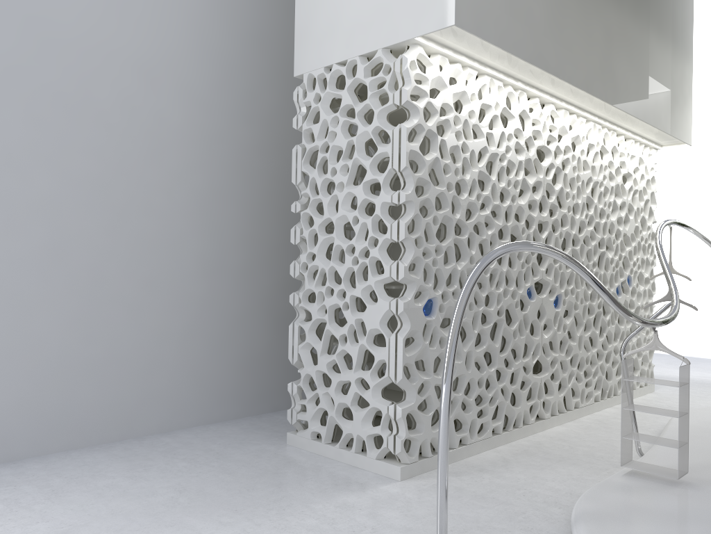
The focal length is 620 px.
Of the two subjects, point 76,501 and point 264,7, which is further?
point 264,7

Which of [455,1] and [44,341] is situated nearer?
[455,1]

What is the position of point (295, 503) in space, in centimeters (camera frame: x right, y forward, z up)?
(-38, 388, -149)

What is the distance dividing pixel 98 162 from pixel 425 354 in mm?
3076

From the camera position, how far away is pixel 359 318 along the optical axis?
15.2ft

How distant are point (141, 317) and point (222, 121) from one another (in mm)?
2008

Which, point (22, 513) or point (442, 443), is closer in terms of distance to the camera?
point (442, 443)

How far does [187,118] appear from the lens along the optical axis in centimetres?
565

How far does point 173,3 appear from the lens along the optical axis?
18.2 feet

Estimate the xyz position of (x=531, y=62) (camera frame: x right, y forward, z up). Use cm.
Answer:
(137, 480, 159)

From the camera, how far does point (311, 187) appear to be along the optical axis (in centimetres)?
507

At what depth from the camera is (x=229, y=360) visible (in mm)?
5989

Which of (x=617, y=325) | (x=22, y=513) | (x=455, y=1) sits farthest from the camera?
(x=617, y=325)

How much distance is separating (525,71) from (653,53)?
2.50 metres

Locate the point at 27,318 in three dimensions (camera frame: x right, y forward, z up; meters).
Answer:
(-2.50, 4.69, -0.39)

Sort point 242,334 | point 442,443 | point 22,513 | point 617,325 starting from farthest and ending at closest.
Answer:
point 617,325 → point 242,334 → point 22,513 → point 442,443

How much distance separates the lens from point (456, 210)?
485cm

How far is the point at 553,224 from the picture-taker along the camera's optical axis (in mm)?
6114

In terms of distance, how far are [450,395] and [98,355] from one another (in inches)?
125

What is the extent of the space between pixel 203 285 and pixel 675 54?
6.00m

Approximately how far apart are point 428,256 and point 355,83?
1.46m

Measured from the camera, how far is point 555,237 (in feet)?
19.5

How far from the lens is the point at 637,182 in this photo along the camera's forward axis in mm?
7466
